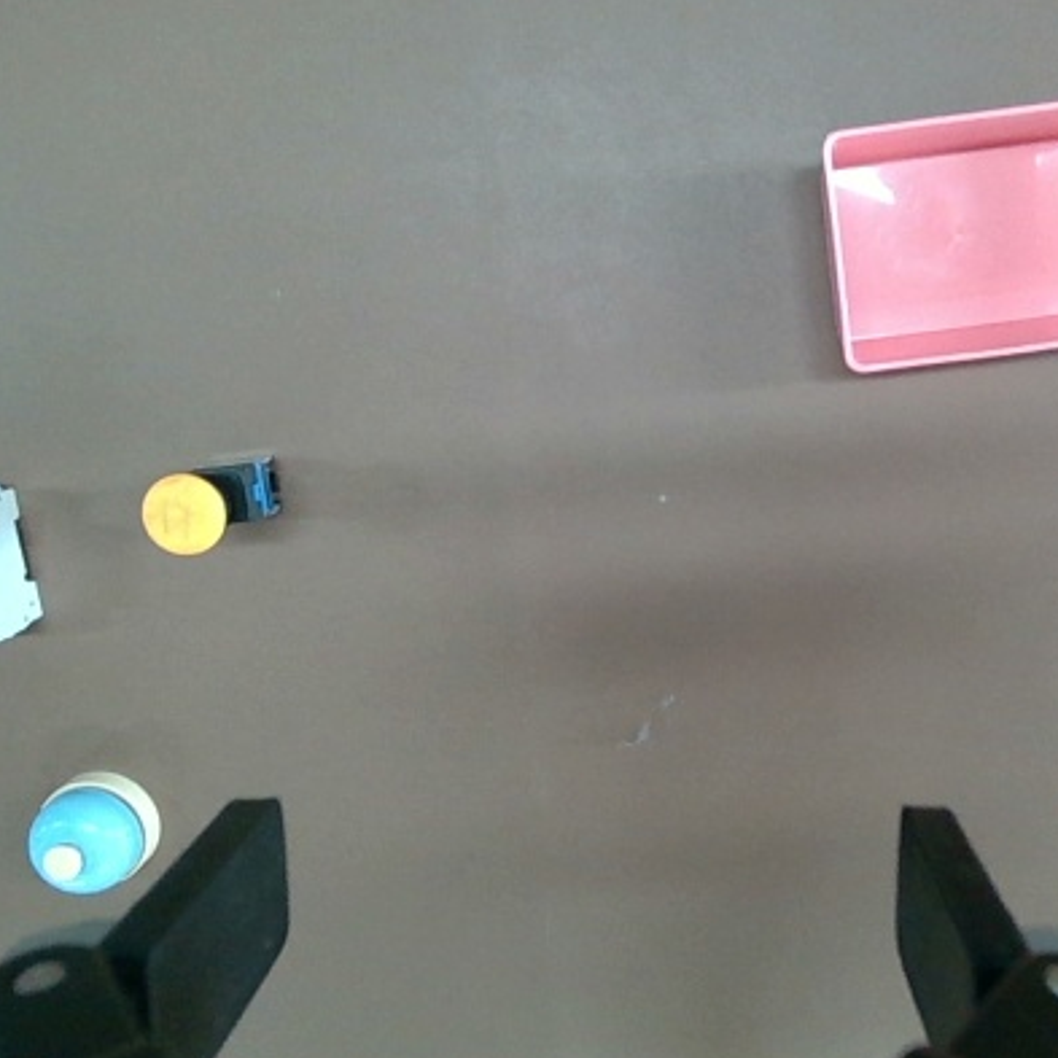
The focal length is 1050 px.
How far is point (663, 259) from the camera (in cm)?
54.1
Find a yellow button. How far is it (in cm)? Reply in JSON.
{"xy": [184, 504], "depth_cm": 48.2}
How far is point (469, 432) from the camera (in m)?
0.556
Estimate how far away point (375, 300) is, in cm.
54.5
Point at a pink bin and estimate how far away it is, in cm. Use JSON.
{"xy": [992, 232], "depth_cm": 53.7}
